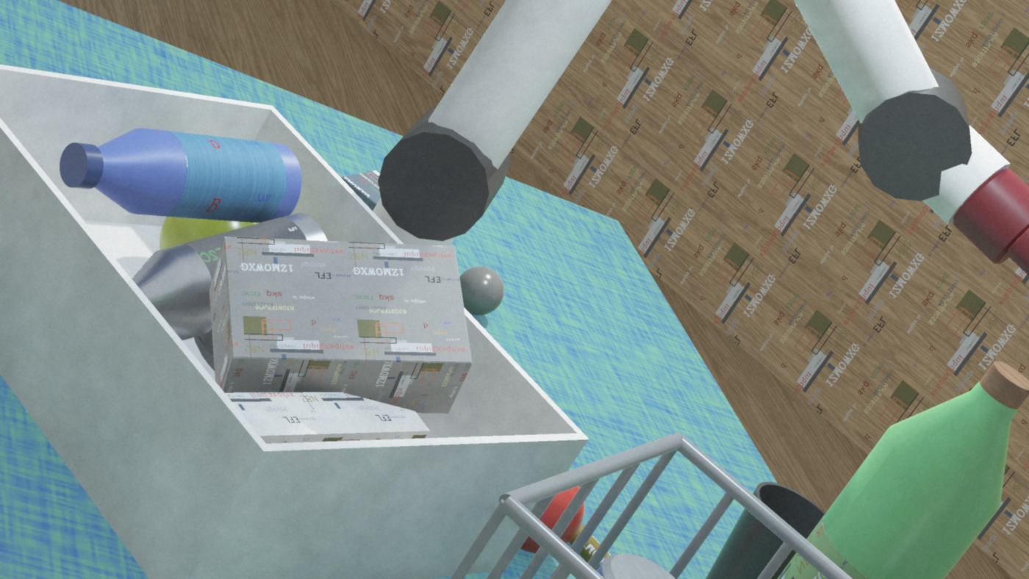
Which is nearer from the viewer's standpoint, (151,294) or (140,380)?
(140,380)

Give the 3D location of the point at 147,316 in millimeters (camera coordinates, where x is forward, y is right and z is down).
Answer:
(1146, -217, 16)

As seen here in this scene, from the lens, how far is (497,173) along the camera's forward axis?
1.479m

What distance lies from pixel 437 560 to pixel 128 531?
0.228m

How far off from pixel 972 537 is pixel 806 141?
344.2cm

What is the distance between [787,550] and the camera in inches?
48.89

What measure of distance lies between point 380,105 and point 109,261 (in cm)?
373.0

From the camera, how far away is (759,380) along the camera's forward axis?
4.644 metres

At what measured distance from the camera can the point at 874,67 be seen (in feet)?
4.744

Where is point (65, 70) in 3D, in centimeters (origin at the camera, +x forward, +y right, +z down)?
(167.8, -38.8, -19.0)

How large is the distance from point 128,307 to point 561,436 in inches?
12.08

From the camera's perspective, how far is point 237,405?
3.823 ft

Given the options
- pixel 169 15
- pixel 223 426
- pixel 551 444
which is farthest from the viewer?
pixel 169 15

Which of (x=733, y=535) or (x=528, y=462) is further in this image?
(x=733, y=535)

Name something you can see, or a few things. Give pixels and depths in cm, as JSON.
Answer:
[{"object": "bottle", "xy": [188, 175], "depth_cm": 131.5}]

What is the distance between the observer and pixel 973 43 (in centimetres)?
441.6

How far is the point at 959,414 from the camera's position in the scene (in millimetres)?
1253

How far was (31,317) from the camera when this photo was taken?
121.6 cm
